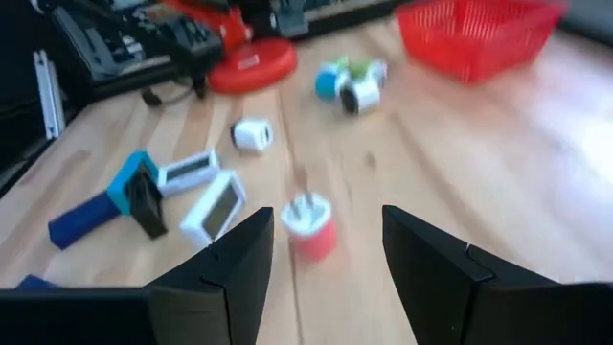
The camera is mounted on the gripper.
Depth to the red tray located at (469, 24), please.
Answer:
approx. 42.0 centimetres
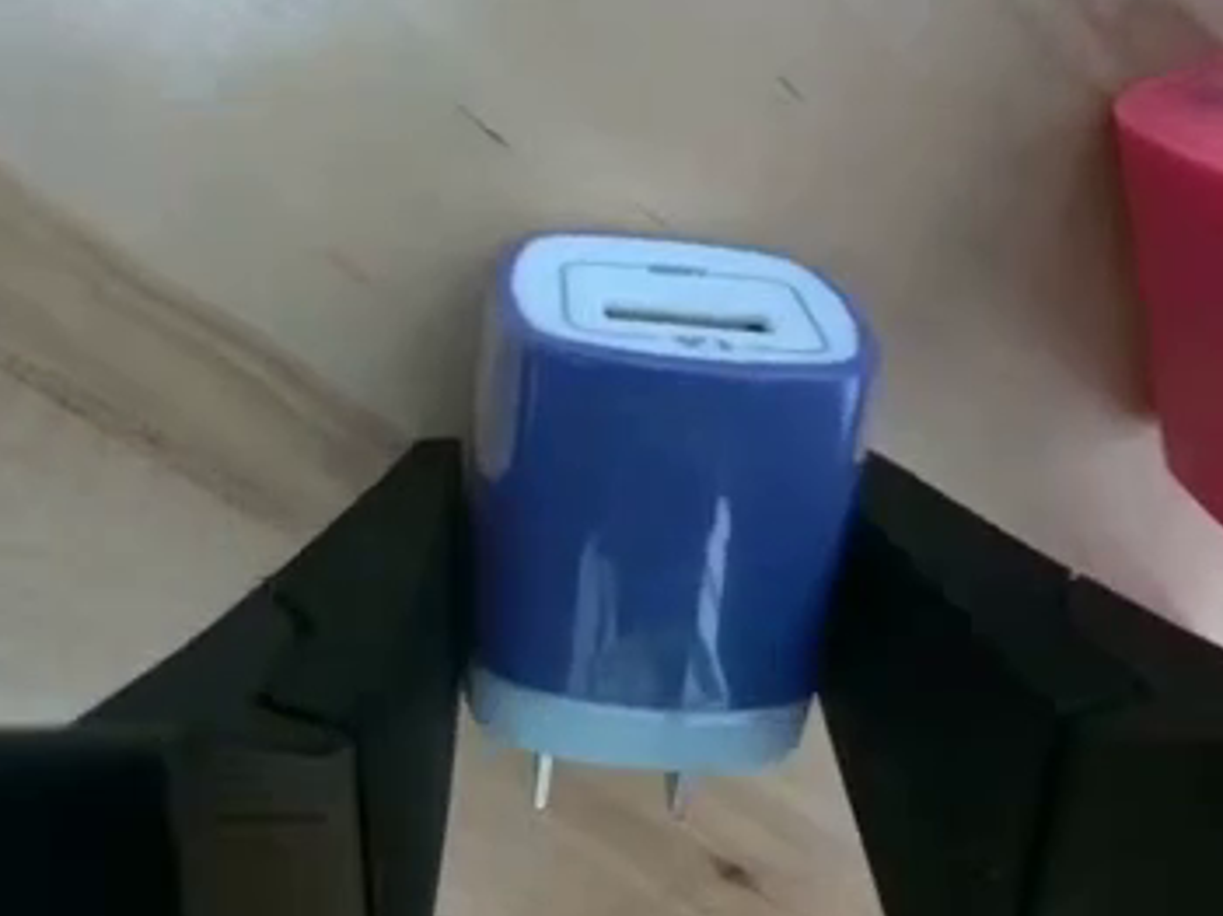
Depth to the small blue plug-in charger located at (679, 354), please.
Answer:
approx. 7.9 centimetres
